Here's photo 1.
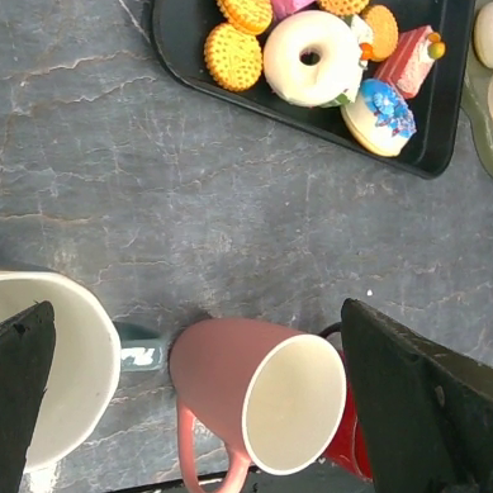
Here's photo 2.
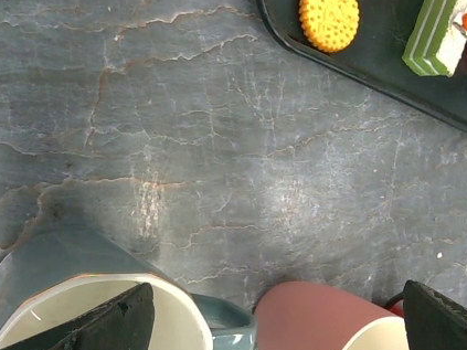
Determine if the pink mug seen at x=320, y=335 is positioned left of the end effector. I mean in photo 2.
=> nope
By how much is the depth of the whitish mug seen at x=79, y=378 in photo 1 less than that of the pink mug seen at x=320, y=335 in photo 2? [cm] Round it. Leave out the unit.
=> 4
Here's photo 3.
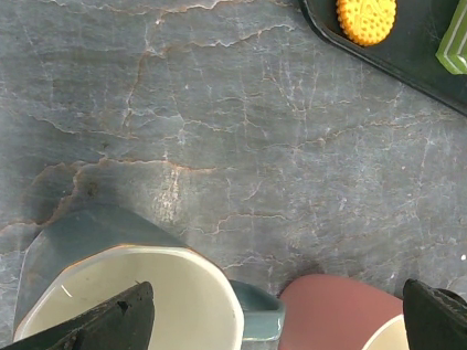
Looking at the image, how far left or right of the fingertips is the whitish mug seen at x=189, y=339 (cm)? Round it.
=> 4 left
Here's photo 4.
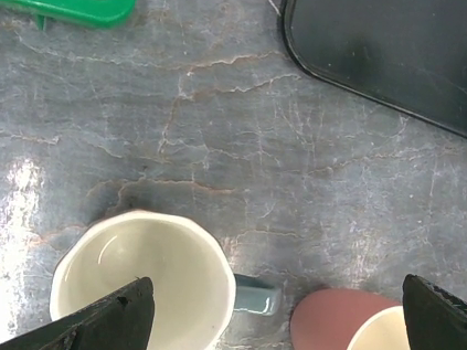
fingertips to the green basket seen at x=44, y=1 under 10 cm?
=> nope
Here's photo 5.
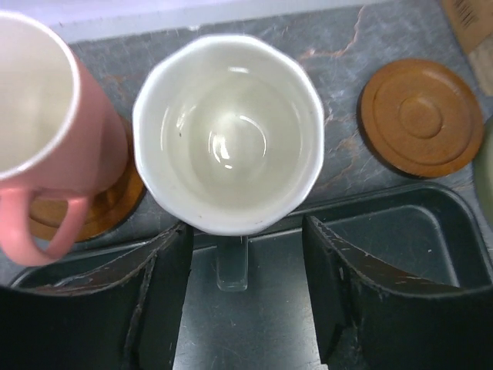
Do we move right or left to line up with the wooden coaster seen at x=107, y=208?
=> left
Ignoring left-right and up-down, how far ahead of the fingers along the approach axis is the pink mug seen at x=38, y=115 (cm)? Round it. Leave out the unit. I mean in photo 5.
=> 9
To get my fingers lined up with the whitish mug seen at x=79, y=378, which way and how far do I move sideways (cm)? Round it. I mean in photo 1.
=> 5 left
